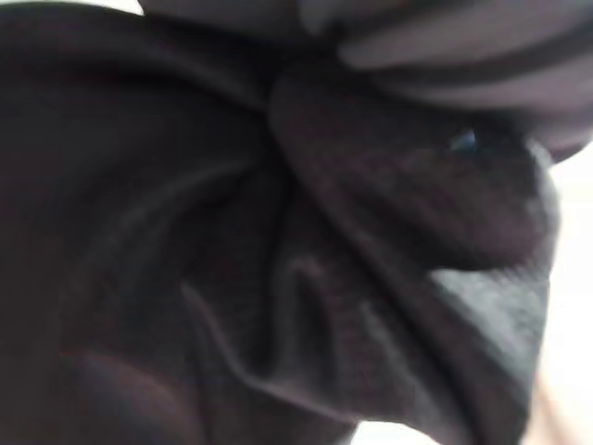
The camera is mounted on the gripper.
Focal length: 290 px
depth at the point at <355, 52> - 7.4 cm
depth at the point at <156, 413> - 6.1 cm
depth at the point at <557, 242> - 6.6 cm
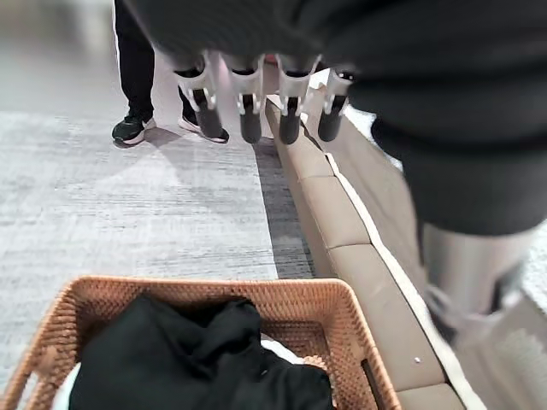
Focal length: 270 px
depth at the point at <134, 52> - 93.6 cm
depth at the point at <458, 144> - 6.3 cm
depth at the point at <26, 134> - 94.5 cm
